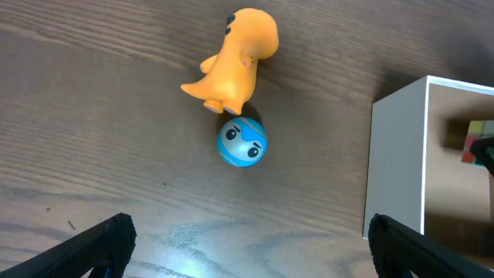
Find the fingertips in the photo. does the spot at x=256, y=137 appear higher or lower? higher
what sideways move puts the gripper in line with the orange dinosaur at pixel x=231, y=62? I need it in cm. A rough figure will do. left 2 cm
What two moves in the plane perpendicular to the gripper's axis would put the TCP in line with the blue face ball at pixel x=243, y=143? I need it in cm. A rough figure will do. left 1 cm and down 5 cm
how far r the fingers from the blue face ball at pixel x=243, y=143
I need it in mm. 178 mm
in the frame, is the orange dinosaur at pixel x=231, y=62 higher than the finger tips yes
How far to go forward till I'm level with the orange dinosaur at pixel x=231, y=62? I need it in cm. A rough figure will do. 22 cm
